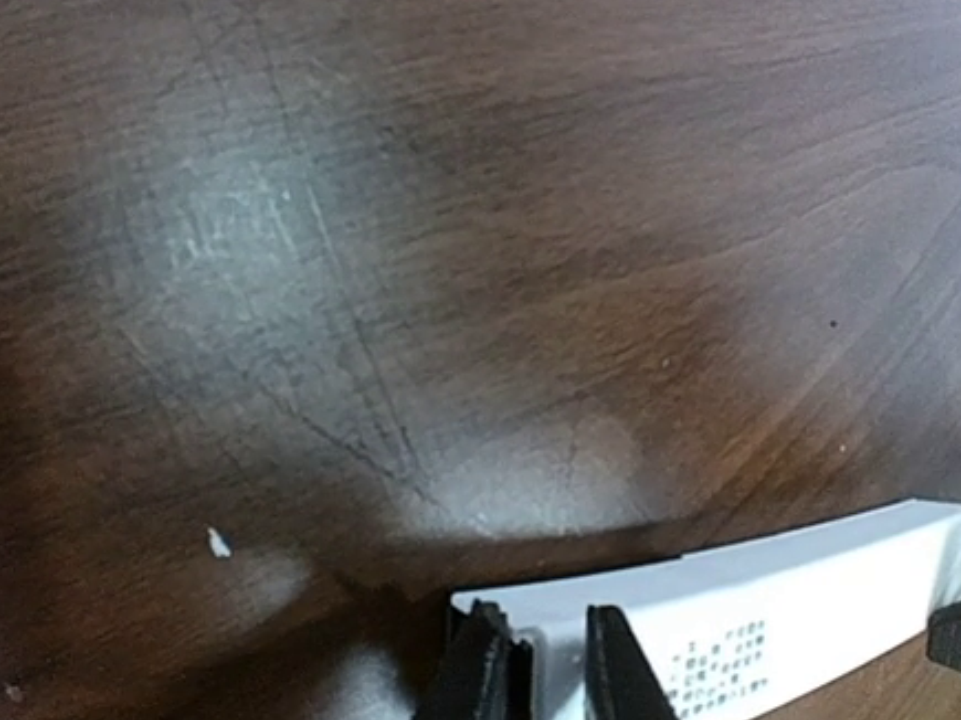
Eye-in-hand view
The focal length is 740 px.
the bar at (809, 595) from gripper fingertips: 5.9 centimeters
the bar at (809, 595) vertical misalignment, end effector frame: Down: 2.3 centimeters
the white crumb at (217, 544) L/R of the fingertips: Left
